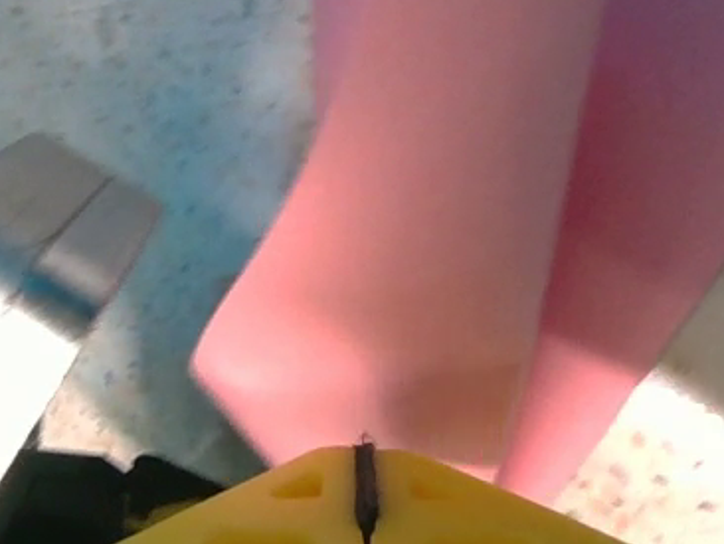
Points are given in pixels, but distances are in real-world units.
Measured point to point, pixel (398, 141) and pixel (6, 117) are 5.8 in apart.
The depth at pixel (711, 404) is 3.9 in.
The photo places pixel (398, 141) at a depth of 4.1 in.
Between pixel (206, 173) and pixel (252, 22), the one that comes first in depth is pixel (252, 22).
The segment joining pixel (711, 404) and pixel (667, 471) has a length of 0.5 in.
Seen from the camera, pixel (410, 321) lies at a depth of 4.3 in.
Measured from the camera, pixel (6, 117) is 8.1 in away.
